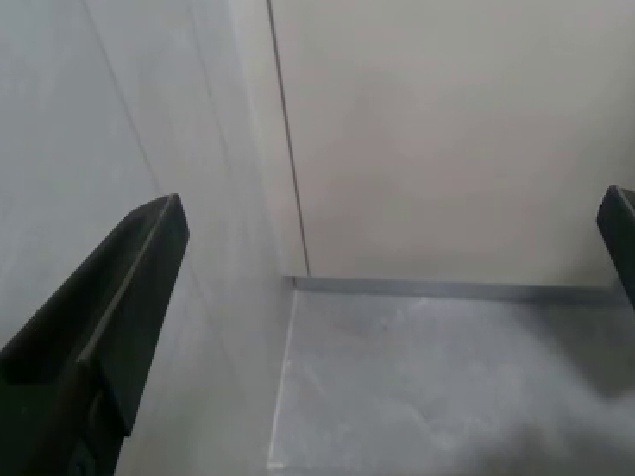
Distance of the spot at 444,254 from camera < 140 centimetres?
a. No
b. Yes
b. Yes

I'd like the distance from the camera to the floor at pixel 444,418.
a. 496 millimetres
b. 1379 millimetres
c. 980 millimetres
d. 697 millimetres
d. 697 millimetres

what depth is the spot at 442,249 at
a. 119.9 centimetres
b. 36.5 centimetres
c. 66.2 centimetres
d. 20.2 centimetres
c. 66.2 centimetres

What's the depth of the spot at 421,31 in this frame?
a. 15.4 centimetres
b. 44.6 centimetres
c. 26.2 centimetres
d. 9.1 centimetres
b. 44.6 centimetres

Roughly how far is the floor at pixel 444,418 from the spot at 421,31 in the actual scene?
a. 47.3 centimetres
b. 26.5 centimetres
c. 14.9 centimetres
a. 47.3 centimetres

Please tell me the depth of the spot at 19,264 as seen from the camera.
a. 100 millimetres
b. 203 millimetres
b. 203 millimetres

